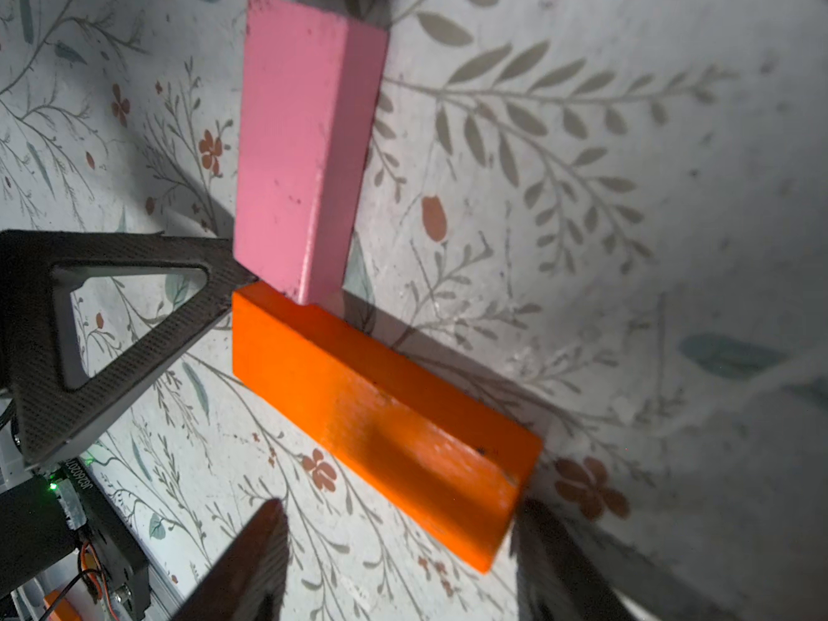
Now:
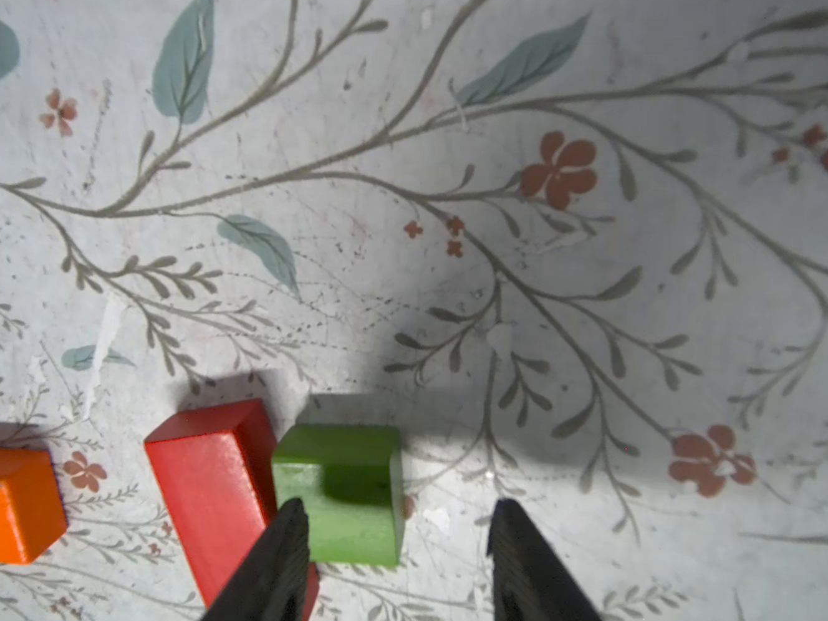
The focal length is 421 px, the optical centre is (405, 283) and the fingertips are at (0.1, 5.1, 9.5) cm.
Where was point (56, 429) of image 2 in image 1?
[584, 416]
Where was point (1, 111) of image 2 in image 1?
out of view
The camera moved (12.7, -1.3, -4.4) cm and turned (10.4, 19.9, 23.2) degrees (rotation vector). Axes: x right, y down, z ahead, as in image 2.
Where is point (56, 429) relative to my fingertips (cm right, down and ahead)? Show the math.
Same point in image 1: (584, 416)
Lens distortion: small
With the camera's turn undone = (584, 416) rotated by (-10.4, -19.9, -23.2) degrees = (487, 434)
Shift in x = 487 - 56 = 431 px
Pixels from centre = 487 - 405 = 82 px
Depth = (focal length * move right - pixels from centre * move ahead) / shift = (421 * 12.7 - 82 * (-4.4)) / 431 = (5346.7 - (-360.8)) / 431 = 5707.5 / 431 = 13.2 cm
Right of the camera ~ -11.0 cm
Down from the camera ~ 4.3 cm
From the fingertips = (right, down, depth) - fingertips = (-11.0, 4.3, 13.2) - (0.1, 5.1, 9.5) = (-11.1, -0.8, 3.7) cm
Between the fingers? no
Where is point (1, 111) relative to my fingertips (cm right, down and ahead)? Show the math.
Same point in image 1: out of view, so can't triangulate
Depth ~ 11.1 cm
Right of the camera ~ -10.7 cm
Down from the camera ~ -4.2 cm
From the fingertips = (right, down, depth) - fingertips = (-10.7, -4.2, 11.1) - (0.1, 5.1, 9.5) = (-10.8, -9.3, 1.6) cm
Between the fingers? no
